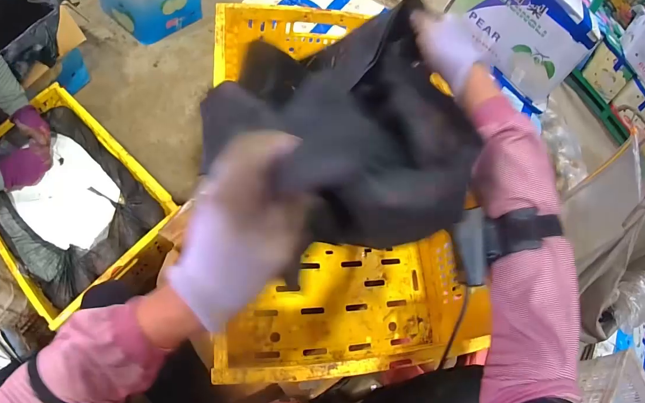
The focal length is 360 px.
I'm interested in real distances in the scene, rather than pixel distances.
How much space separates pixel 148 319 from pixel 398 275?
494 millimetres

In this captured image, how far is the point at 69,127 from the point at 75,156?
0.376ft

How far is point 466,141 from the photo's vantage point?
27.5 cm

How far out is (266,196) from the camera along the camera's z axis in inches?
9.20

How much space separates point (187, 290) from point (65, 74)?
1129mm

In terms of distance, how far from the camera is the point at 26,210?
66.3 centimetres

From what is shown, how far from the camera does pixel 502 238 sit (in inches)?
11.26

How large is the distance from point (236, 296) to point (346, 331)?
39.1cm

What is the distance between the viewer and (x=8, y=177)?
58.9 cm

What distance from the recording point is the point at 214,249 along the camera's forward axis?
22.7 centimetres

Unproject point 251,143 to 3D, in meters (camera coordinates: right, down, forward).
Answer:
(-0.047, -0.039, 0.235)

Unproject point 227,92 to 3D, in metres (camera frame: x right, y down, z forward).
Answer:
(-0.117, -0.139, 0.429)

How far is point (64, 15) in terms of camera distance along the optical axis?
0.733 metres

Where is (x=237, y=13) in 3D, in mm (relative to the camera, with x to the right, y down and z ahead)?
(-137, -334, 564)

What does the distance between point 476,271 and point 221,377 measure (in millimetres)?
255

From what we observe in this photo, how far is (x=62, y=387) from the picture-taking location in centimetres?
20.0

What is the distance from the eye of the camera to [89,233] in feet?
2.170
